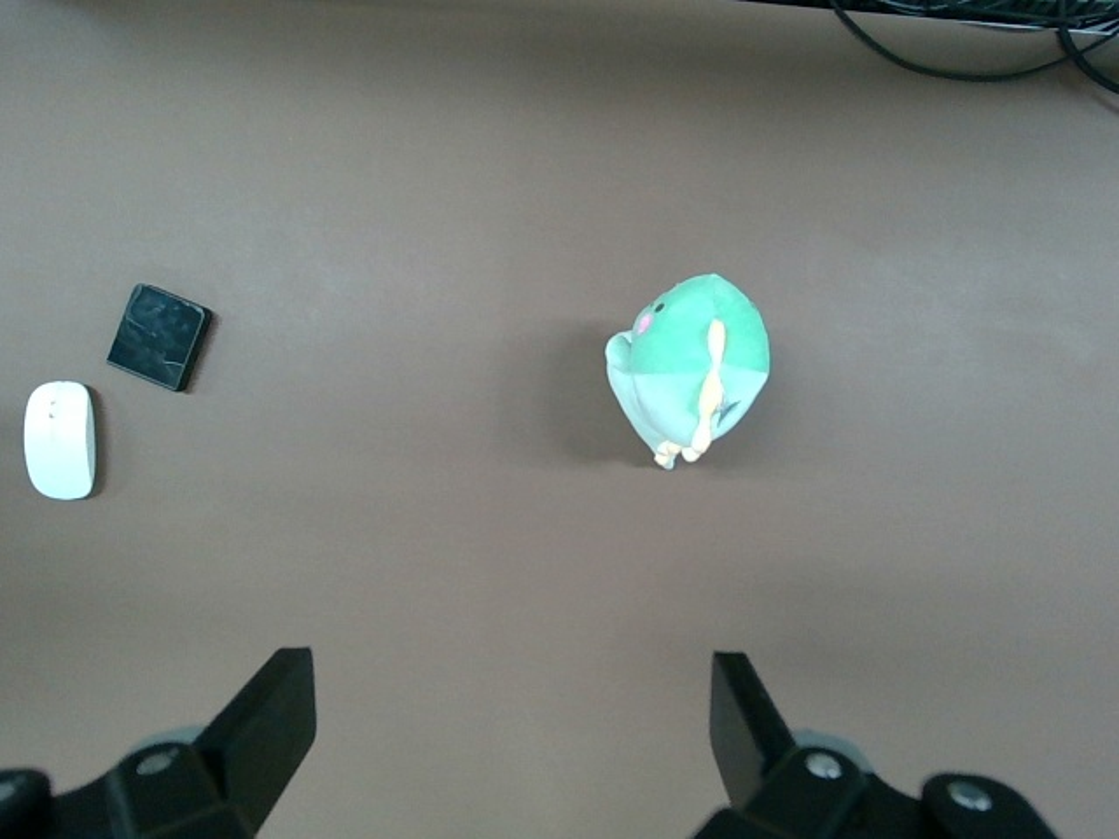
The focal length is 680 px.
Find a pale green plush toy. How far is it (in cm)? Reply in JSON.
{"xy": [689, 367], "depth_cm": 47.7}
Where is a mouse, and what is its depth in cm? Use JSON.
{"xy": [60, 444], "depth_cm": 63.3}
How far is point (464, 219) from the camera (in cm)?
64.8
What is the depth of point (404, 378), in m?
0.655
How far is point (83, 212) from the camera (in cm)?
64.5
